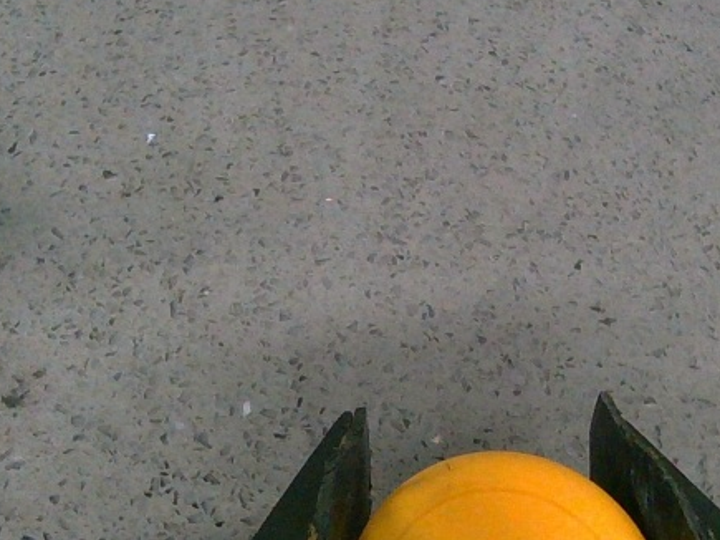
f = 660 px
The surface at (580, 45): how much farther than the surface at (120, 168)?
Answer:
4 cm
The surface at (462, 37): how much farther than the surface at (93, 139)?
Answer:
4 cm
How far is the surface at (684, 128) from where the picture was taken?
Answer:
21 cm
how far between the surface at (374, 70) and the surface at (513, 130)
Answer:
5 cm
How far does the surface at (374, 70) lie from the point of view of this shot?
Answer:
22 cm
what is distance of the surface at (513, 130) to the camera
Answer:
21 cm
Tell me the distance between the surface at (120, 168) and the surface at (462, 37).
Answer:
12 cm
